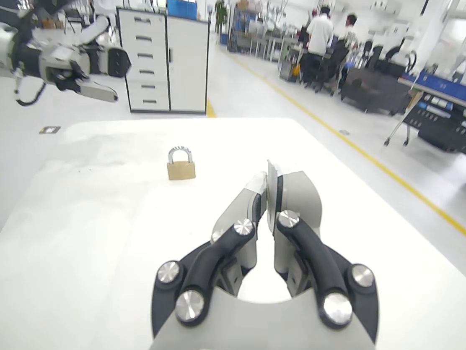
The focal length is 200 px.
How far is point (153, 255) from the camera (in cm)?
22.9
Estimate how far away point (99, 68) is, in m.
0.355
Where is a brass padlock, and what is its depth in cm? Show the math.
Location: (179, 170)
Edges: (167, 164), (192, 162)
Span in pixels = √((192 - 167)² + (164 - 162)²) = 25 px
Actual span ≈ 4.2 cm
Distance = focal length · actual span / span in pixels = 200 · 4.2 / 25 = 33.6 cm
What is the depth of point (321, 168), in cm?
45.3
